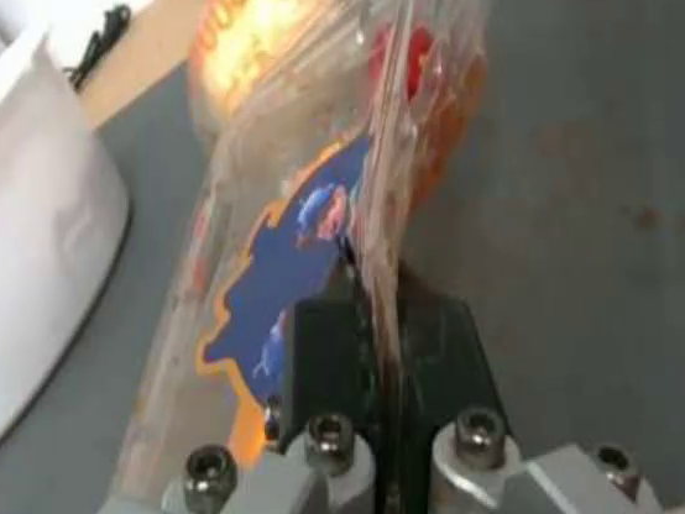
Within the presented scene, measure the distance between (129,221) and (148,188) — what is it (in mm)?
22

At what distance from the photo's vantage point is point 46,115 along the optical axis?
0.301 m

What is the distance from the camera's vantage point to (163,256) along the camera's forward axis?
0.307 m

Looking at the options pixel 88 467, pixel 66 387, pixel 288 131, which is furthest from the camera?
pixel 66 387

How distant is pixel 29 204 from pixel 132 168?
0.140 meters

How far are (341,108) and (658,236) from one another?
8.1 cm

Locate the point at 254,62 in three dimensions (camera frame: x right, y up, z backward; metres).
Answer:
(-0.038, 0.062, -0.255)

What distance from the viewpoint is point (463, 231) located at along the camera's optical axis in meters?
0.181

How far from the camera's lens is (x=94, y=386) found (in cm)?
27.6

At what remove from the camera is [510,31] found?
0.224 metres

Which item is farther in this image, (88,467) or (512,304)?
(88,467)

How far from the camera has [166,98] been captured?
466 mm

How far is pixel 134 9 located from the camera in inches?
31.96

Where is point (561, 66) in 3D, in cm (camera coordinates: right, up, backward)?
(6.9, 4.5, -19.6)

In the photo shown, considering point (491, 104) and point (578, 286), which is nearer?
point (578, 286)

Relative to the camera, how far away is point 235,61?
26.0cm

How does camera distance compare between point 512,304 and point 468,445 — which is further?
point 512,304

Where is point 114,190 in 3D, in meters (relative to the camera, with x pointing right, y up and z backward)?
(-0.136, 0.029, -0.351)

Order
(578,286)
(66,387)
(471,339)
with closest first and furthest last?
(471,339), (578,286), (66,387)

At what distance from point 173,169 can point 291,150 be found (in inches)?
8.50

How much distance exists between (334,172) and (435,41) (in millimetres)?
35

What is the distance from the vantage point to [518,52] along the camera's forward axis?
21.3 centimetres
